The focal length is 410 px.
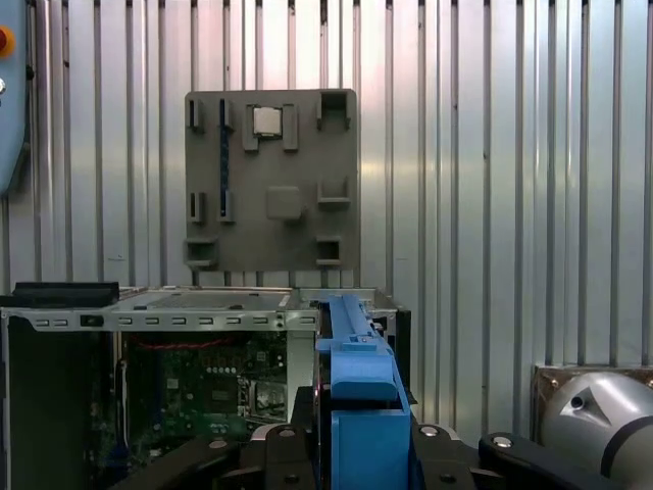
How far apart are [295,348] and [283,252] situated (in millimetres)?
174

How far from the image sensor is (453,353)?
50.3 cm

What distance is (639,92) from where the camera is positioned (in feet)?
1.622

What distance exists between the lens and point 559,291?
0.500m

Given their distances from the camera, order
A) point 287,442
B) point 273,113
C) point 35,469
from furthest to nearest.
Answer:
point 273,113
point 35,469
point 287,442

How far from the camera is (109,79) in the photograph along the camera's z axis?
1.634ft

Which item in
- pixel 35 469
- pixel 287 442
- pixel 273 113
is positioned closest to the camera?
pixel 287 442

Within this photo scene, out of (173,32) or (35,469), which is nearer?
(35,469)

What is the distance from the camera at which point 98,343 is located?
0.483m

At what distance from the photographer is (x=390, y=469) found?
10.7cm

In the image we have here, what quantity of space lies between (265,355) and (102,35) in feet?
1.452

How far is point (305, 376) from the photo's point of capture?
0.342 meters

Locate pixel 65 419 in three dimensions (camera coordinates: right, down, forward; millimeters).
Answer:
(-281, 184, 436)

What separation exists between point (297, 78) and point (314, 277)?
24.6cm

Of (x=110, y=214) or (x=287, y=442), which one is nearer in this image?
(x=287, y=442)

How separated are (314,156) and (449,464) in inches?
16.88

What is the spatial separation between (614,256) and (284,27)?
499mm

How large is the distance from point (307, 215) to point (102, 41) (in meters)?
0.336

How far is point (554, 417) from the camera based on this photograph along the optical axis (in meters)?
0.475

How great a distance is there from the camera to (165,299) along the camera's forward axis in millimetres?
385

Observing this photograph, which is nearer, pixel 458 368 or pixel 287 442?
pixel 287 442

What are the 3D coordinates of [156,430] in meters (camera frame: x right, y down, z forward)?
(-0.203, 0.218, 0.486)

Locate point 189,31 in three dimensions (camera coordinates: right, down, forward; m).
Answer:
(-0.167, -0.271, 0.497)
